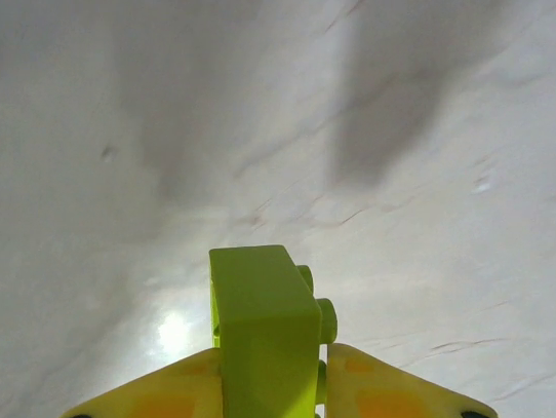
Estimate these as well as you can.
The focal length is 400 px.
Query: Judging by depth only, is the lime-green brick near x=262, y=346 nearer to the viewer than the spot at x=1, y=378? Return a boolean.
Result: true
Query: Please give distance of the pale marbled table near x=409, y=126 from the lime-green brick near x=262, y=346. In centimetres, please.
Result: roughly 10 cm
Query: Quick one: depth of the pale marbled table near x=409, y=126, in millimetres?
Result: roughly 145 mm
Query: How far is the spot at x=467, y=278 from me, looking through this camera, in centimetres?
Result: roughly 16 cm
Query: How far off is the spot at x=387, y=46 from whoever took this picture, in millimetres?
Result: roughly 138 mm
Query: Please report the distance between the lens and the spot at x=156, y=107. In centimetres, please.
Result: roughly 13 cm
